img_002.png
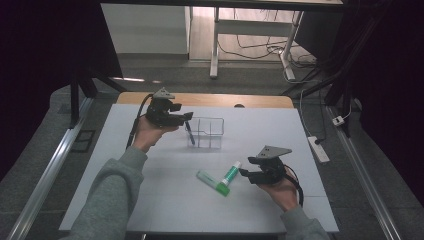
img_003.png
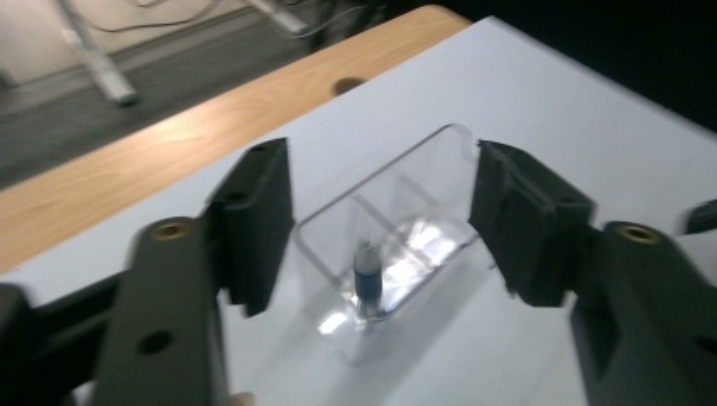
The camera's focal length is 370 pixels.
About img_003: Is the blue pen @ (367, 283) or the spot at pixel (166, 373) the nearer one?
Of the blue pen @ (367, 283) and the spot at pixel (166, 373), the shallower in depth is the spot at pixel (166, 373).
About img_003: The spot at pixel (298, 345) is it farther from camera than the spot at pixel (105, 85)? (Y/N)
N
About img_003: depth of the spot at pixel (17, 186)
The distance between the camera and the spot at pixel (17, 186) comes out to 31.4 centimetres.
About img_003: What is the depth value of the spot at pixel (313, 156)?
From where the picture was taken, the spot at pixel (313, 156) is about 33.9 centimetres away.
